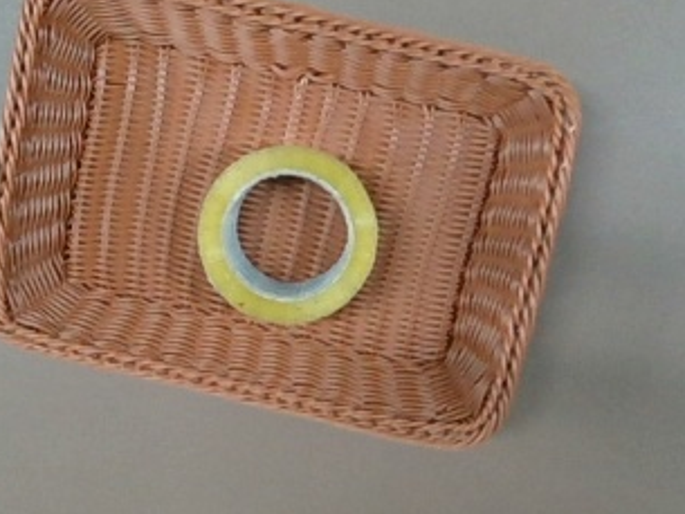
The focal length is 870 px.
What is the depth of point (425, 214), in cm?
59.0
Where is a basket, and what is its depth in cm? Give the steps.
Pixel: (151, 79)
Endpoints: (1, 140), (546, 268)
Span in pixels = sqrt((546 - 1)^2 + (268 - 140)^2) = 560 px
Physical span ≈ 34.4 cm
Distance = focal length * physical span / span in pixels = 870 * 34.4 / 560 = 53.4 cm
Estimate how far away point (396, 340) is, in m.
0.603
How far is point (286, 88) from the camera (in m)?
0.583
